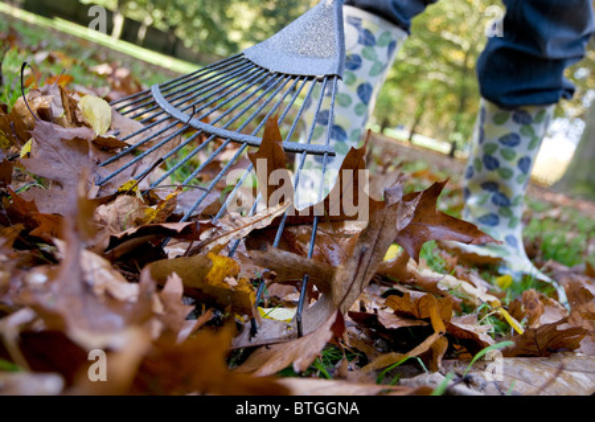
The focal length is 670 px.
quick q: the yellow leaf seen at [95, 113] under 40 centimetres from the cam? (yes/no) no
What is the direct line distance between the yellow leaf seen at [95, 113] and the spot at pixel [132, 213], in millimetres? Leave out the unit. 227
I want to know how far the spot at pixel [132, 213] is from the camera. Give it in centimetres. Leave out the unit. 64
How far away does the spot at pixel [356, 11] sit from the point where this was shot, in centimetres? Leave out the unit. 110
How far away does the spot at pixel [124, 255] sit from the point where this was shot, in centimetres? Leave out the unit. 59
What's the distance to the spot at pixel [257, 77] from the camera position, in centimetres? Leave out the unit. 88
